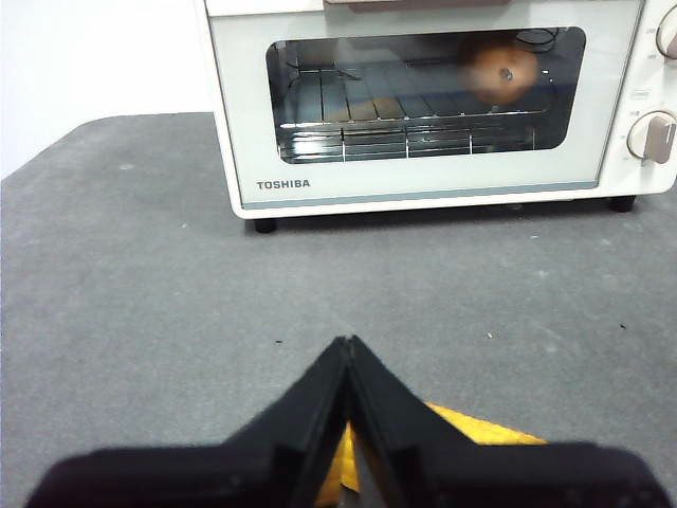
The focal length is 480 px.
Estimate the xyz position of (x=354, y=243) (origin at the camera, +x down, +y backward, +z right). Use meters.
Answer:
(-0.009, -0.397, 0.007)

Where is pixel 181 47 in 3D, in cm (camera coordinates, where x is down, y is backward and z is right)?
(-29.8, -69.2, -23.7)

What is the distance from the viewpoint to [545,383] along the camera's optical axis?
0.267m

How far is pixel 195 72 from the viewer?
0.712 meters

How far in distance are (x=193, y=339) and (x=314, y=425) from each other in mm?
245

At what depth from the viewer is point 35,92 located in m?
0.715

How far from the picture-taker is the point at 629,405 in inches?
9.92

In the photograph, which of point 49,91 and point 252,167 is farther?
point 49,91

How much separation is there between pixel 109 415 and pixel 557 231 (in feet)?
1.143

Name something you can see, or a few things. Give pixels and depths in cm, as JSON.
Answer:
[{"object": "grey table", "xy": [160, 275], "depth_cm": 37.1}, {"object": "potato", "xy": [502, 72], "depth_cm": 34.4}, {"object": "oven", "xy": [423, 180], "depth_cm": 38.6}]

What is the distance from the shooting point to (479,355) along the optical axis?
286 millimetres

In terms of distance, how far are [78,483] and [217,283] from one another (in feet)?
1.030

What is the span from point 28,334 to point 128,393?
102 mm

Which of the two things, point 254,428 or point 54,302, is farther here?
point 54,302

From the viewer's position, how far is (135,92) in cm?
72.6

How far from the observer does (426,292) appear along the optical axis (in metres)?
0.339

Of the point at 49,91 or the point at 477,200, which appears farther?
the point at 49,91

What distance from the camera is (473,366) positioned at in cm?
27.9
